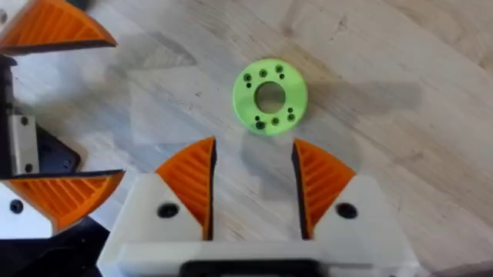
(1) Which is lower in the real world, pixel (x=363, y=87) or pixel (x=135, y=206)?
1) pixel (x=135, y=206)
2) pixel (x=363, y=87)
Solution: 2
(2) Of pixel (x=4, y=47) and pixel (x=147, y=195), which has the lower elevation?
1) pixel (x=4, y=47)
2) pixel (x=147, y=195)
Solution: 1
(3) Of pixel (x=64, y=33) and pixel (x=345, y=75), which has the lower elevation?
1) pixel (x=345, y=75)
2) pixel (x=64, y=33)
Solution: 1
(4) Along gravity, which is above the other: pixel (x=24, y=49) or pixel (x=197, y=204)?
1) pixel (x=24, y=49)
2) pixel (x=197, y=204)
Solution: 2
